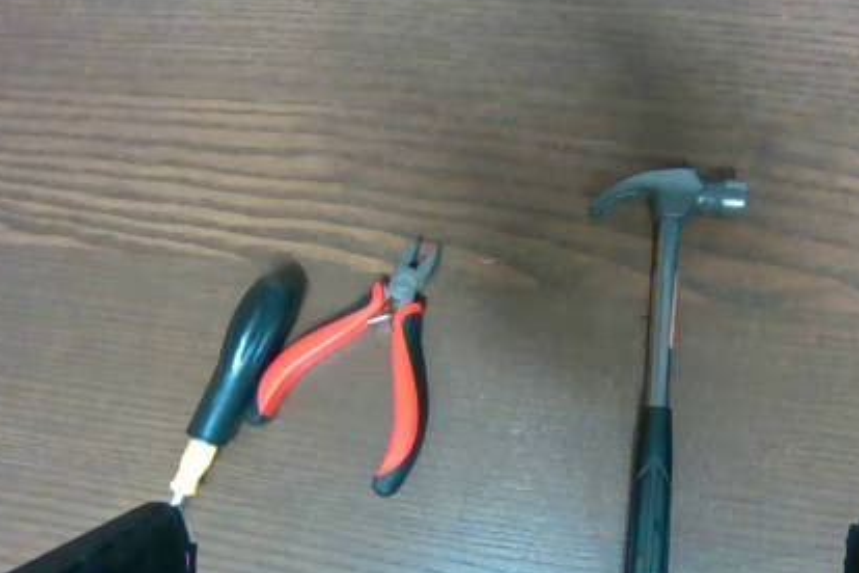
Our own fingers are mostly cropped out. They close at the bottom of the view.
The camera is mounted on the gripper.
<question>In gripper-forward terms, how far away is the hammer from the tips? Don't use digits.</question>
<answer>Twenty-one centimetres</answer>
<question>In gripper-forward terms, how far away is the black grip at column 652, row 464 from the tips? Don't use digits.</question>
<answer>Fourteen centimetres</answer>
<question>In gripper-forward terms, how far away is the screwdriver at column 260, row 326 from the tips? Don't use digits.</question>
<answer>Eighteen centimetres</answer>
<question>how far left or right do the fingers have to go to be in line with the hammer
Don't use digits.</question>
<answer>Right: seven centimetres</answer>
<question>Tell me the sideways distance I'd have to cover to line up with the screwdriver. Don't use digits.</question>
<answer>Left: eleven centimetres</answer>
